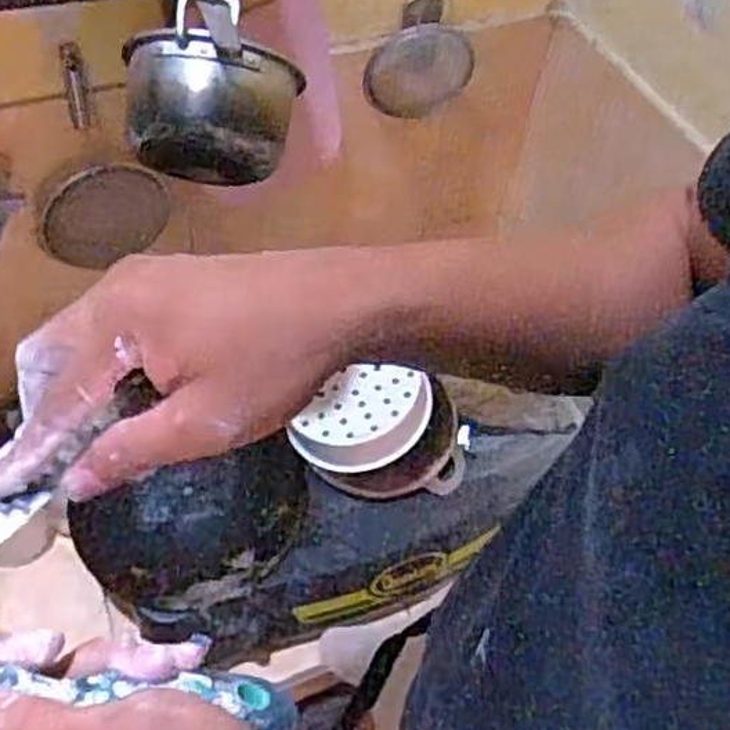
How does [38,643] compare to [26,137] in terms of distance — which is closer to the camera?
[38,643]

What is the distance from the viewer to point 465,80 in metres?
1.127

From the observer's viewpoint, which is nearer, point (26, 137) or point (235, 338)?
point (235, 338)

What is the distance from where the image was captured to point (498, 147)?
1.228m

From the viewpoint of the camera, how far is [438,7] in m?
1.041

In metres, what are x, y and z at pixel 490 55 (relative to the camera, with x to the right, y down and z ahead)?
(0.166, -0.411, 1.100)

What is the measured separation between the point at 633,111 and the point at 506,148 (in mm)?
182

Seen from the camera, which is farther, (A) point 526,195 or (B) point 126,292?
(A) point 526,195

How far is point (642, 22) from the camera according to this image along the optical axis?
96.3cm

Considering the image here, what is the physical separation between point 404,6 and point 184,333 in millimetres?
846

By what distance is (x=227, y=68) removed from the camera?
70.5cm

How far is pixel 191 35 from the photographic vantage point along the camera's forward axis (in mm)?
698

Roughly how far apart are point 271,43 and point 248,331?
2.729ft

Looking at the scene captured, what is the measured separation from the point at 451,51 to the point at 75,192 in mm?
516

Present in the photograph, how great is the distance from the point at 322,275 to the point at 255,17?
769mm

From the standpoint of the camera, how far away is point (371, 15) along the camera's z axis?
1011mm

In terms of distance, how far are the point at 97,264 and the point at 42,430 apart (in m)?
0.911

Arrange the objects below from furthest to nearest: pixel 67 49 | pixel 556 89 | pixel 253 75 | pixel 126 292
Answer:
pixel 556 89 → pixel 67 49 → pixel 253 75 → pixel 126 292

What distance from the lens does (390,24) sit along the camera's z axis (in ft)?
3.386

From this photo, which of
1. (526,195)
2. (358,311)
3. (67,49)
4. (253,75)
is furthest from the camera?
(526,195)

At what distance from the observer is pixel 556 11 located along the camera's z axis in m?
1.065

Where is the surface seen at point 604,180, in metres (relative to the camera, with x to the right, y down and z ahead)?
(0.350, -0.274, 1.246)

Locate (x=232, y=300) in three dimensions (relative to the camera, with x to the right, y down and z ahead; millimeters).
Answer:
(-46, -23, 296)
